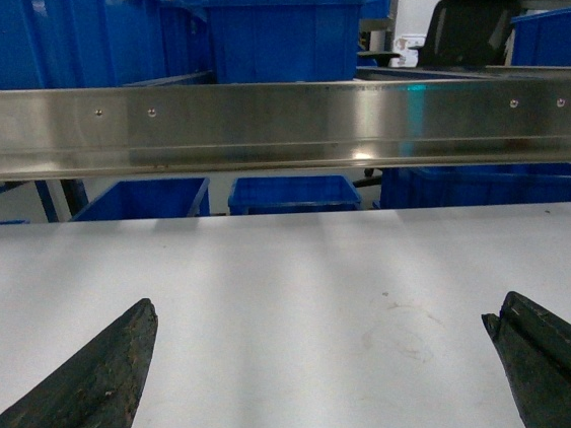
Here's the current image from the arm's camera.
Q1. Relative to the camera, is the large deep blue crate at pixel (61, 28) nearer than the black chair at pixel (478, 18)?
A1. yes

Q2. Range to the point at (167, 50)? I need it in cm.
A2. 85.3 centimetres

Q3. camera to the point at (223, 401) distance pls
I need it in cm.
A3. 31.2 centimetres

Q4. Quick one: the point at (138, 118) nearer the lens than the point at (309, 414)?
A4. no

